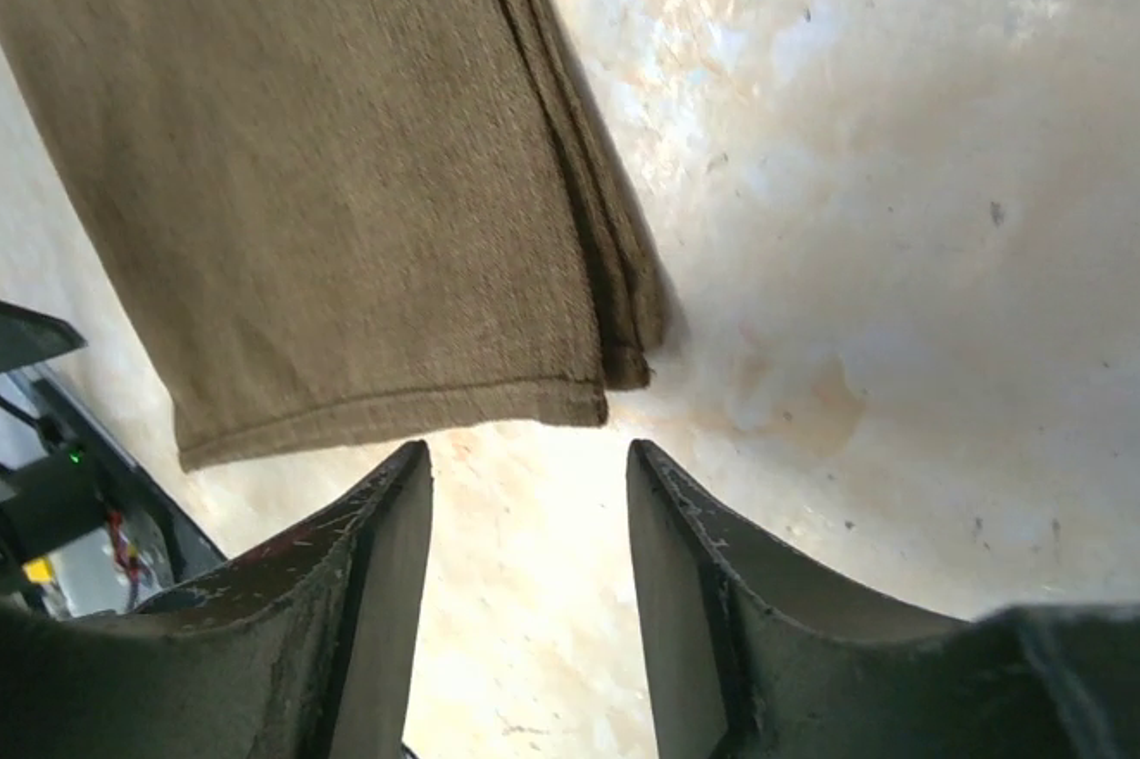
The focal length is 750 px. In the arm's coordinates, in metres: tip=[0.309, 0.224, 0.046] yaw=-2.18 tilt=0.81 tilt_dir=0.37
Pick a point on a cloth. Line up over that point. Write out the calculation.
Cloth: pixel (307, 95)
Going straight down, the gripper lands at: (598, 410)
Gap right in the image ≈ -0.101 m
Gap up in the image ≈ 0.058 m
Image right, in the arm's axes = (cos(yaw), sin(yaw)) = (cos(-2.18), sin(-2.18)) = (-0.572, -0.820)
Image up, in the arm's axes = (-sin(yaw), cos(yaw)) = (0.820, -0.572)
Move = gap right × image right + gap up × image up = -0.101 × (-0.572, -0.820) + 0.058 × (0.820, -0.572) = (0.105, 0.050) m
New position = tip + move = (0.309, 0.224) + (0.105, 0.050) = (0.414, 0.274) m
Distance to move = √(0.105² + 0.050²) = 0.116 m
Already lined up (within 0.02 m)? 0.116 ≥ 0.02, so no
